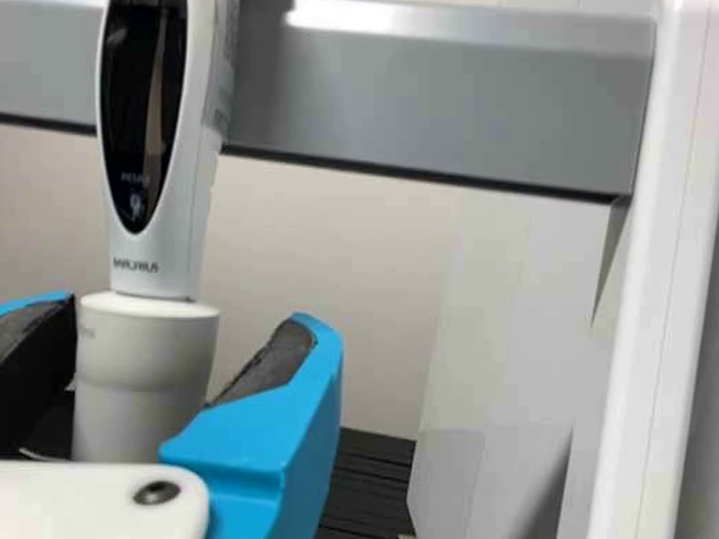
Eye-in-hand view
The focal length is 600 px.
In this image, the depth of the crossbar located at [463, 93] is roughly 0.174 meters.
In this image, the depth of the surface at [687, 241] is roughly 0.158 meters.
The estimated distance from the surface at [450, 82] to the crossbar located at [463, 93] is 0.005 meters.
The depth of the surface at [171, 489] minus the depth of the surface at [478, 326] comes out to -0.337 meters.
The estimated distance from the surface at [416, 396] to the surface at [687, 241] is 0.774 meters.
